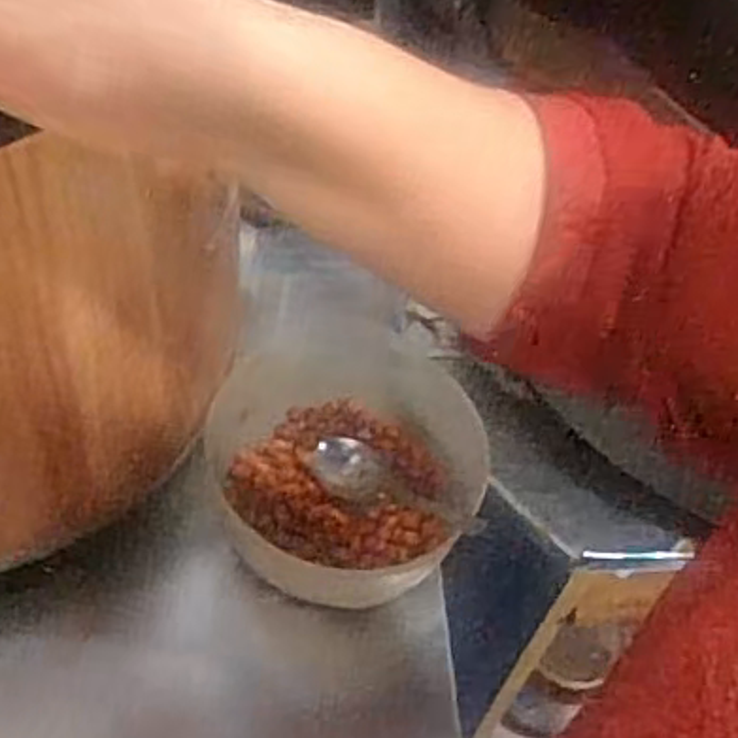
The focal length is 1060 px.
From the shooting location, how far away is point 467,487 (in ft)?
2.14

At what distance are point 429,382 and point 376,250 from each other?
1.088 feet

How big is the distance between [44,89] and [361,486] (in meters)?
0.43

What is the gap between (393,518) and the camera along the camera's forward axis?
25.09 inches

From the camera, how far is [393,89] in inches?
12.46

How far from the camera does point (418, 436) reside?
67.3 cm

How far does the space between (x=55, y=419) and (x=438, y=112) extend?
0.26m

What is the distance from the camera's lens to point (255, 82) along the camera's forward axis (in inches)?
10.85

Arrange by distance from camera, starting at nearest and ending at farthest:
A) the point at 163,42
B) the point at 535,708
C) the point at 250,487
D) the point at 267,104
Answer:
the point at 163,42
the point at 267,104
the point at 250,487
the point at 535,708

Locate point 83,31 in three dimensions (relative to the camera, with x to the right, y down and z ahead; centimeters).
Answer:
(-6.2, -7.3, 23.7)

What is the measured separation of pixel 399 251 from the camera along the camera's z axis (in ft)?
1.15

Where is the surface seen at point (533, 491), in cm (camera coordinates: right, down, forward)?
(10.1, 7.6, 64.6)

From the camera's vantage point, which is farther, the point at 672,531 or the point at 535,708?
the point at 535,708

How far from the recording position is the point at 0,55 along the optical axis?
23.3 centimetres

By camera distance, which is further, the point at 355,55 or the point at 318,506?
the point at 318,506

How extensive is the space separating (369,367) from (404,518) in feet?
0.33

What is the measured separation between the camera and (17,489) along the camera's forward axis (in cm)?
51.9

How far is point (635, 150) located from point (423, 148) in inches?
3.59

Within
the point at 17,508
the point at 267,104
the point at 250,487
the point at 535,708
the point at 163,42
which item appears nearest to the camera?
the point at 163,42

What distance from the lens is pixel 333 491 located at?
0.64 meters

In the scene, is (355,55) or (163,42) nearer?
(163,42)

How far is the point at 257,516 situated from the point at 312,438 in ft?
0.23

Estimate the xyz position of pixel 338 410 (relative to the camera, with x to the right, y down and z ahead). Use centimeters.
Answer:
(-1.9, 2.7, 67.1)
